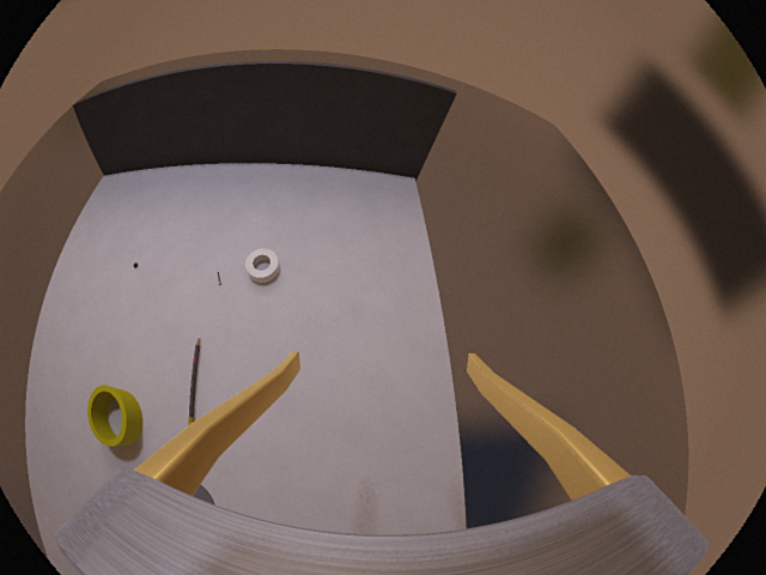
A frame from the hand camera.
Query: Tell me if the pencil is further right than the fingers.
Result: no
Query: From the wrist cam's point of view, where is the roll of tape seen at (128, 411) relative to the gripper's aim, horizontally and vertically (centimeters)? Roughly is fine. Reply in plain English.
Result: I'd say 38 cm to the left and 15 cm down.
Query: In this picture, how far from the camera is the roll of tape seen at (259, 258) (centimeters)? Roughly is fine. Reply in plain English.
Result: Roughly 44 cm.
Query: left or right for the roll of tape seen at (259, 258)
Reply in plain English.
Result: Left, as far as I can tell.
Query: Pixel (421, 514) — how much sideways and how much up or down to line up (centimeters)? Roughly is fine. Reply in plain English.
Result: Slide 6 cm to the right and 33 cm down.
